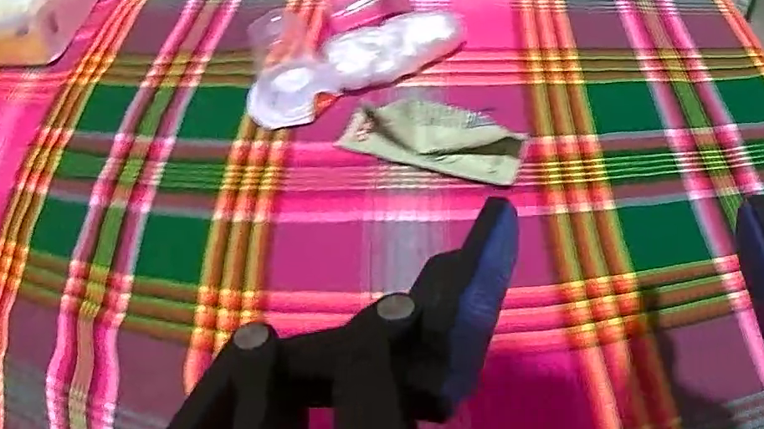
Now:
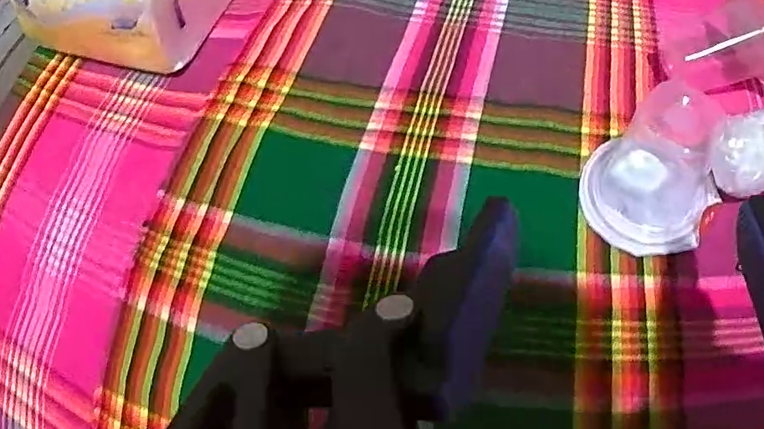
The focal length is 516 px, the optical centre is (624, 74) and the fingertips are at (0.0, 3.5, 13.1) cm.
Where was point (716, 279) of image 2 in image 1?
[320, 143]
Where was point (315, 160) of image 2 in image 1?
[119, 95]
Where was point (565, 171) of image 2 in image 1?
[245, 85]
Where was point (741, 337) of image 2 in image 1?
[324, 179]
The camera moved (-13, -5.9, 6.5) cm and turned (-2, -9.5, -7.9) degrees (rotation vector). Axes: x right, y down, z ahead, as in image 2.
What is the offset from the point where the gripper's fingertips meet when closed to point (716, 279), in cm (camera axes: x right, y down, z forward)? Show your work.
In image 1: (320, 143)
Lens distortion: too large to triangulate
Estimated depth ≈ 15.3 cm
Right of the camera ≈ 2.9 cm
Down from the camera ≈ 6.5 cm
Offset = (right, down, depth) − fingertips = (2.9, 6.5, 15.3) − (0.0, 3.5, 13.1) = (2.9, 3.0, 2.2) cm
Would closing now pinch that exact spot? no
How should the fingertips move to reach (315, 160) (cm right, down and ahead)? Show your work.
In image 1: (119, 95)
Lens distortion: too large to triangulate
Estimated depth ≈ 14.7 cm
Right of the camera ≈ -10.2 cm
Down from the camera ≈ 2.8 cm
Offset = (right, down, depth) − fingertips = (-10.2, 2.8, 14.7) − (0.0, 3.5, 13.1) = (-10.2, -0.7, 1.6) cm
Would closing now pinch that exact spot? no
